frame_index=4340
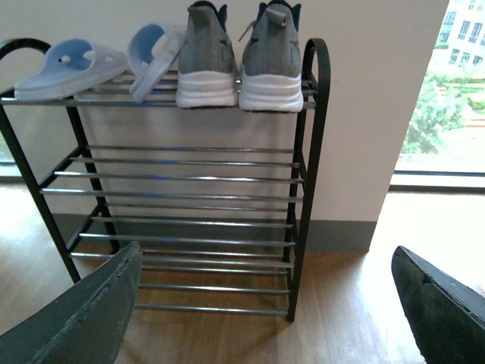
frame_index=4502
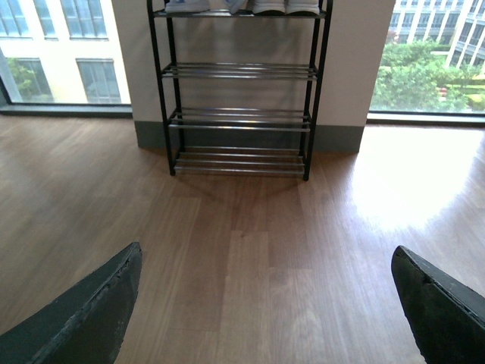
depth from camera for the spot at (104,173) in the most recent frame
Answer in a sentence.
The camera sees the spot at (104,173) in the most recent frame at a depth of 112.6 cm.
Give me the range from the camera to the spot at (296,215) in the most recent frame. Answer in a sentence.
Looking through the camera, the spot at (296,215) in the most recent frame is about 92.1 cm away.
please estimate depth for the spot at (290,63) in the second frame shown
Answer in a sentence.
The distance between the lens and the spot at (290,63) in the second frame shown is 111.6 cm.
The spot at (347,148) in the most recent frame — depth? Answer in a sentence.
The range from the camera to the spot at (347,148) in the most recent frame is 127.9 cm.
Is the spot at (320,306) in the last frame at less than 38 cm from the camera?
No.
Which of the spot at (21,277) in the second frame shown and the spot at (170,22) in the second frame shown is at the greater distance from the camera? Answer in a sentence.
Depth comparison of the spot at (21,277) in the second frame shown and the spot at (170,22) in the second frame shown: the farther is the spot at (170,22) in the second frame shown.
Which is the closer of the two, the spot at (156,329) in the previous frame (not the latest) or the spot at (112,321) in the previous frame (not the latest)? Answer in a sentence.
Of the spot at (112,321) in the previous frame (not the latest) and the spot at (156,329) in the previous frame (not the latest), the one nearer the lens is the spot at (112,321) in the previous frame (not the latest).
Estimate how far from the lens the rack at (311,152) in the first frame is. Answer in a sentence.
Judging by eye, the rack at (311,152) in the first frame is 42.5 cm from the camera.
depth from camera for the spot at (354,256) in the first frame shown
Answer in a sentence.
The estimated depth of the spot at (354,256) in the first frame shown from the camera is 84.8 cm.
